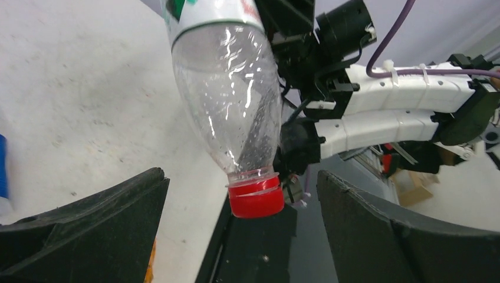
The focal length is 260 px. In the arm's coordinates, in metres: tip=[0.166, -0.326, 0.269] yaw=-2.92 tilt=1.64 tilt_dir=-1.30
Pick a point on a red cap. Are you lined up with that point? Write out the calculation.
Red cap: at (252, 206)
Spot straight below the gripper: (239, 173)
Offset right in the picture ~ 0.008 m
Offset up in the picture ~ -0.020 m
Picture right, in the arm's axes = (cos(yaw), sin(yaw)) = (cos(-2.92), sin(-2.92)) = (-0.976, -0.220)
Picture up, in the arm's axes = (-sin(yaw), cos(yaw)) = (0.220, -0.976)
Move = offset right * picture right + offset up * picture up = 0.008 * (-0.976, -0.220) + (-0.020) * (0.220, -0.976) = (-0.012, 0.018) m
Target = tip + move = (0.166, -0.326) + (-0.012, 0.018) = (0.154, -0.308) m
Length of the move = sqrt((-0.012)**2 + 0.018**2) = 0.022 m
Lined up (within 0.02 m)? 0.022 >= 0.02, so no
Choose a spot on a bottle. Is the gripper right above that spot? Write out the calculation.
Bottle: at (223, 59)
Spot straight below the gripper: (239, 173)
Offset right in the picture ~ -0.037 m
Offset up in the picture ~ 0.037 m
Picture right, in the arm's axes = (cos(yaw), sin(yaw)) = (cos(-2.92), sin(-2.92)) = (-0.976, -0.220)
Picture up, in the arm's axes = (-sin(yaw), cos(yaw)) = (0.220, -0.976)
Move = offset right * picture right + offset up * picture up = -0.037 * (-0.976, -0.220) + 0.037 * (0.220, -0.976) = (0.044, -0.028) m
Target = tip + move = (0.166, -0.326) + (0.044, -0.028) = (0.210, -0.354) m
Length of the move = sqrt(0.044**2 + (-0.028)**2) = 0.052 m
Lined up (within 0.02 m)? 0.052 >= 0.02, so no
